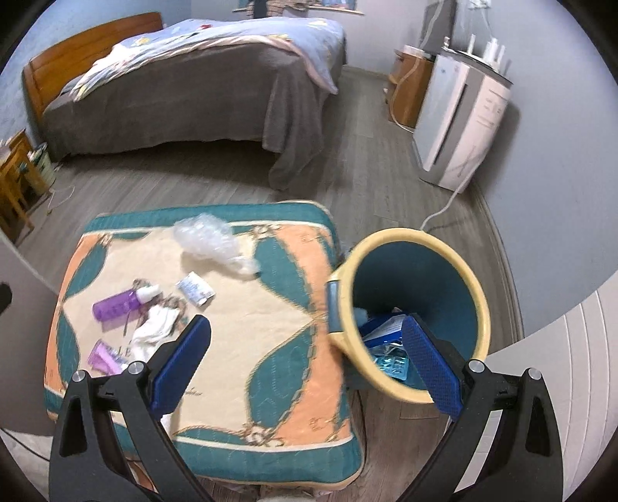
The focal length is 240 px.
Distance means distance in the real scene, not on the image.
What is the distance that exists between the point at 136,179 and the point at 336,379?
41.68 inches

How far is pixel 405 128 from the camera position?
127.3 cm

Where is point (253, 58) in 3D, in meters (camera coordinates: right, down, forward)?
(-0.151, -0.567, 0.508)

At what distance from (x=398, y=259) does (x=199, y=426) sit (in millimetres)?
385

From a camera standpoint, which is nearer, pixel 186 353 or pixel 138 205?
pixel 186 353

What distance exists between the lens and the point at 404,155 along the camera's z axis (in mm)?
1041

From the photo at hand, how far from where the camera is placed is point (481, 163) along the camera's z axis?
2.422ft

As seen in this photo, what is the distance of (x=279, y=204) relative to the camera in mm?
410

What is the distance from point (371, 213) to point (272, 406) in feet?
2.196

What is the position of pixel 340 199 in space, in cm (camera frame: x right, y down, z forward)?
(11.7, -18.3, 79.2)

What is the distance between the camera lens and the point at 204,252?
318 millimetres

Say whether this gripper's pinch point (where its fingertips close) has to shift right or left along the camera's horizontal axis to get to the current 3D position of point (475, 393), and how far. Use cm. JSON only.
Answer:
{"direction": "right", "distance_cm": 5.1}

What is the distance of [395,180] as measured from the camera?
2.935ft

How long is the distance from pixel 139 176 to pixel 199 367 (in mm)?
947

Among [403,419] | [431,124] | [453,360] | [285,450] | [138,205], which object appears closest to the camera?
[453,360]

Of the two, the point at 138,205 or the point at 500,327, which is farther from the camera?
the point at 138,205

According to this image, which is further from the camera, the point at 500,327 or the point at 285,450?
the point at 500,327

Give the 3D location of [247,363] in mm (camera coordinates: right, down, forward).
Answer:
(-70, 133, 259)

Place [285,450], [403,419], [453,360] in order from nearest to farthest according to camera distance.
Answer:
[453,360]
[285,450]
[403,419]

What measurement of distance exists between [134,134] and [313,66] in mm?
810

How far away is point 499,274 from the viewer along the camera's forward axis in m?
0.621

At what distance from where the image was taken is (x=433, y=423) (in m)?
0.392

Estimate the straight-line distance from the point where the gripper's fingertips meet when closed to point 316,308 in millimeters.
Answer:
179

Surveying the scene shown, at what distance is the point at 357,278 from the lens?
1.316 ft

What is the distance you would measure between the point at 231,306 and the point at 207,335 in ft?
0.696

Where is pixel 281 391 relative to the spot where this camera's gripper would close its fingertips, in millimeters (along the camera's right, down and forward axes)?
(-29, 122, 110)

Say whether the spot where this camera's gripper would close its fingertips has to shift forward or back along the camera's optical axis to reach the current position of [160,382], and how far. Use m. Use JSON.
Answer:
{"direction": "back", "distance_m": 0.070}
